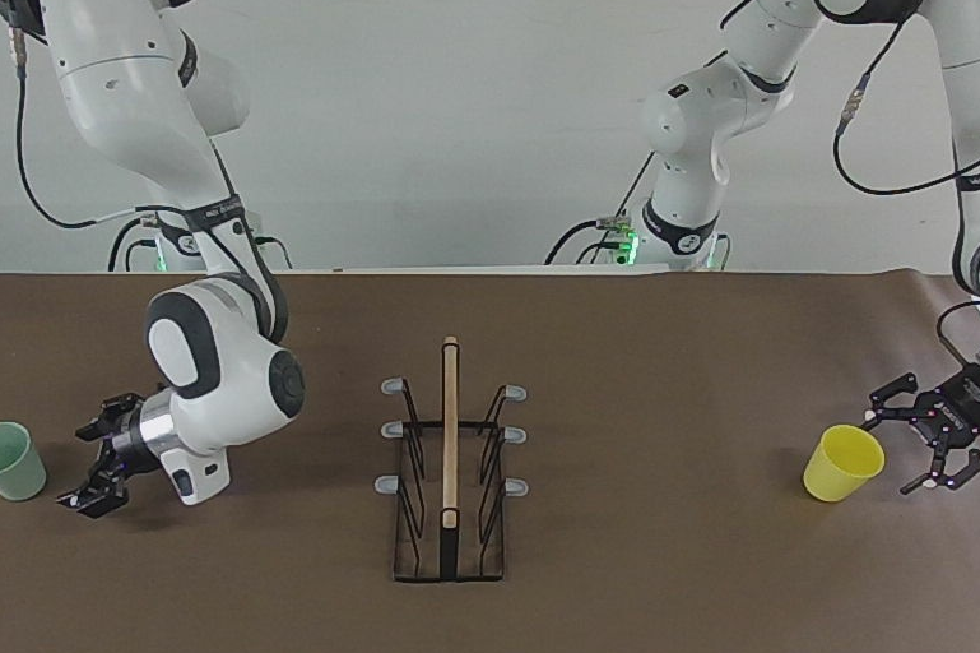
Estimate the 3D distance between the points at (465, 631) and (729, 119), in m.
0.808
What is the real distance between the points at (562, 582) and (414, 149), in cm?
117.8
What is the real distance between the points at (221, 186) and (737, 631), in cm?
76.9
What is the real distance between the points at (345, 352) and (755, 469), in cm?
59.2
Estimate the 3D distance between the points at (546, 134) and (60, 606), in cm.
139.2
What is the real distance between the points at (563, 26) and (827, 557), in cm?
115.1
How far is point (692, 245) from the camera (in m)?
1.313
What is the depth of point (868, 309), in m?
1.223
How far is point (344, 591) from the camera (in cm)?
93.6
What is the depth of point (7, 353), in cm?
113.4
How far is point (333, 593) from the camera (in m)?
0.932
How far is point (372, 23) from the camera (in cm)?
154.1
